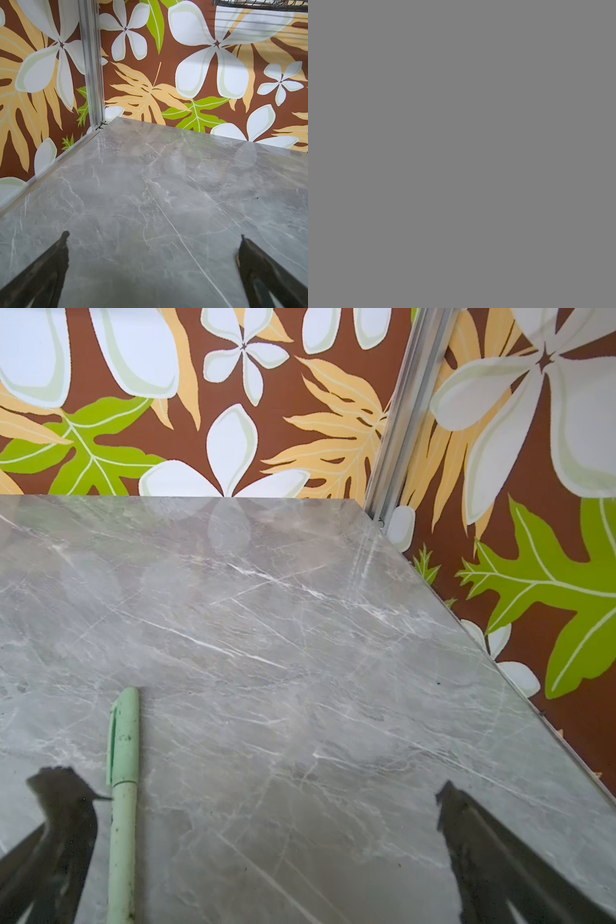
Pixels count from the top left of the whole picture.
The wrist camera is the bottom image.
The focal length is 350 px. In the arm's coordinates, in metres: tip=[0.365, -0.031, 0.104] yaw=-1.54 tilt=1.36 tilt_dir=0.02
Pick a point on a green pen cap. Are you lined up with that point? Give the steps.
Green pen cap: pixel (124, 735)
Going straight down, the gripper lands at: (244, 913)
Offset right in the image ~ -0.072 m
Offset up in the image ~ 0.071 m
Image right, in the arm's axes = (cos(yaw), sin(yaw)) = (cos(-1.54), sin(-1.54)) = (0.031, -1.000)
Image up, in the arm's axes = (-sin(yaw), cos(yaw)) = (1.000, 0.031)
Move = offset right * image right + offset up * image up = -0.072 * (0.031, -1.000) + 0.071 * (1.000, 0.031) = (0.069, 0.074) m
Target = tip + move = (0.365, -0.031) + (0.069, 0.074) = (0.434, 0.043) m
Length of the move = sqrt(0.069**2 + 0.074**2) = 0.101 m
Lined up (within 0.02 m)? 0.101 >= 0.02, so no
